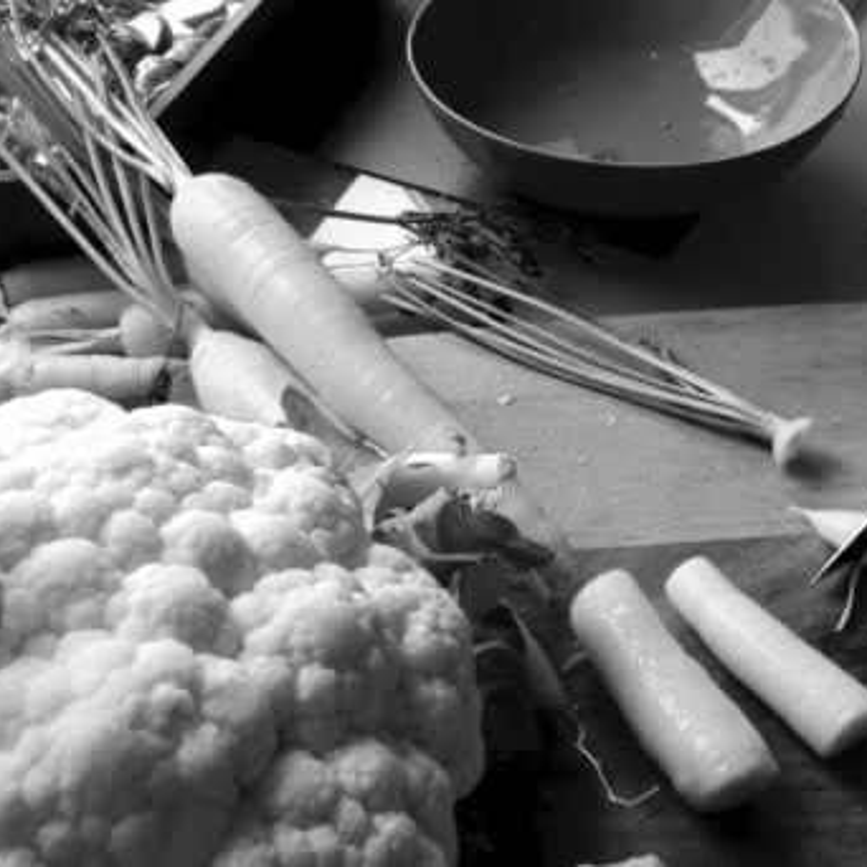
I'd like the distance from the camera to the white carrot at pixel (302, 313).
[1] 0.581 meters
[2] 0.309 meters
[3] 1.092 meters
[1] 0.581 meters
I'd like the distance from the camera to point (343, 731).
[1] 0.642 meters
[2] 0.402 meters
[2] 0.402 meters
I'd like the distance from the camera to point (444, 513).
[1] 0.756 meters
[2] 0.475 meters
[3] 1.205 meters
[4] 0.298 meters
[2] 0.475 meters
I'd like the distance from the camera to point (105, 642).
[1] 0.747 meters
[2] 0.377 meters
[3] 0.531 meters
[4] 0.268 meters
[2] 0.377 meters
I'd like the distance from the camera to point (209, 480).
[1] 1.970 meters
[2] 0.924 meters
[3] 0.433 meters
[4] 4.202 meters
[3] 0.433 meters
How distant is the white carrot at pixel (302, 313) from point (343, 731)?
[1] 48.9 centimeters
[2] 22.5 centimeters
[2] 22.5 centimeters
